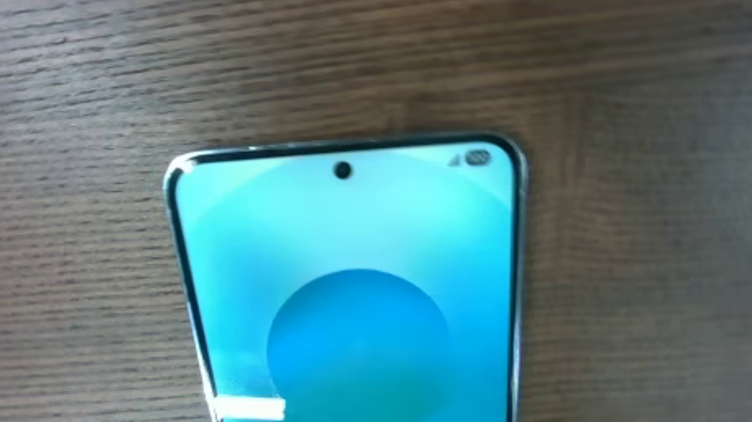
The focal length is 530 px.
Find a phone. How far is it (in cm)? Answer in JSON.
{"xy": [349, 238], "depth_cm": 11.1}
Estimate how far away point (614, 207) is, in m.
0.12
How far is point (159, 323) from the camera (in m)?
0.12
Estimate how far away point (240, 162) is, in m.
0.10
